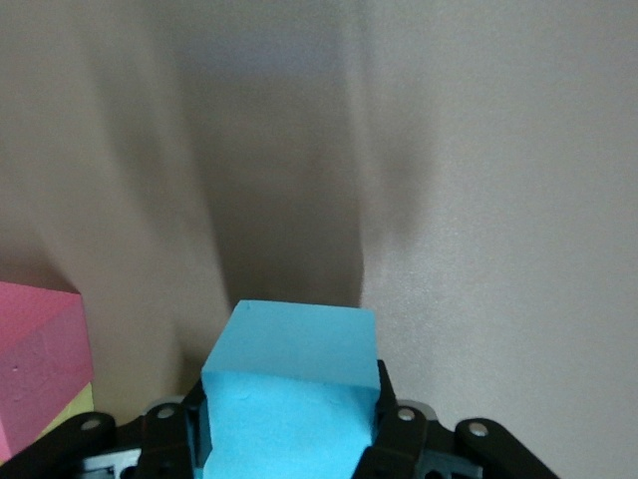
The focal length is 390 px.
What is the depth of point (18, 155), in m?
0.19
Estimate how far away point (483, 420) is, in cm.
10.9
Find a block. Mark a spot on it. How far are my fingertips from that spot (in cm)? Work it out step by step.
Where the fingertips would meet: at (297, 390), depth ≈ 16.4 cm
Block: at (291, 373), depth ≈ 12.5 cm
Ahead = object depth - fingertip depth = 12.5 - 16.4 = -3.9 cm
Right of the fingertips ≈ 0.0 cm
Down from the fingertips ≈ -2.0 cm
Straight-line distance = √(ahead² + right² + down²) = √((-3.9)² + 0.0² + (-2.0)²) = 4.4 cm
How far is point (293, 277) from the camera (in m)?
0.20
